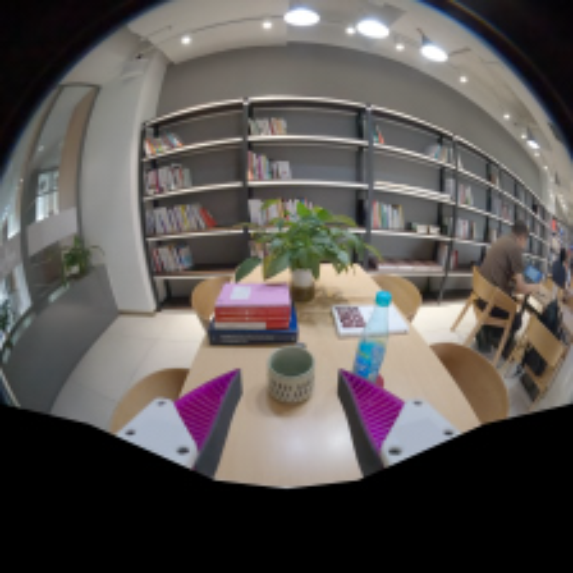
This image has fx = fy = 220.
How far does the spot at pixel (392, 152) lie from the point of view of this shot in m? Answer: Approximately 1.67 m.
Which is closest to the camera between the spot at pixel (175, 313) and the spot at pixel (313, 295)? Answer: The spot at pixel (313, 295) is closer.
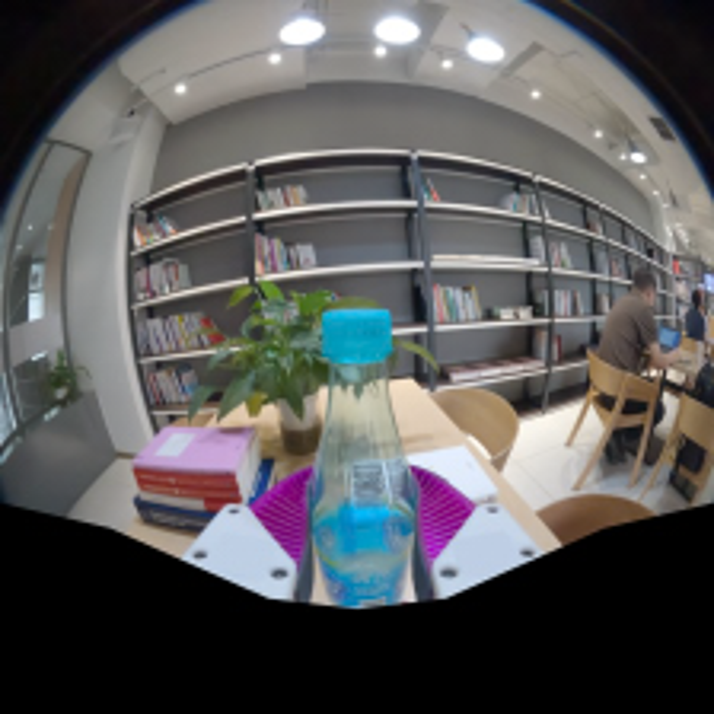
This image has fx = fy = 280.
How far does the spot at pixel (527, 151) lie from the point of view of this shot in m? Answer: Approximately 1.76 m.
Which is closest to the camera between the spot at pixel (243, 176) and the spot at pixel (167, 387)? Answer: The spot at pixel (243, 176) is closer.
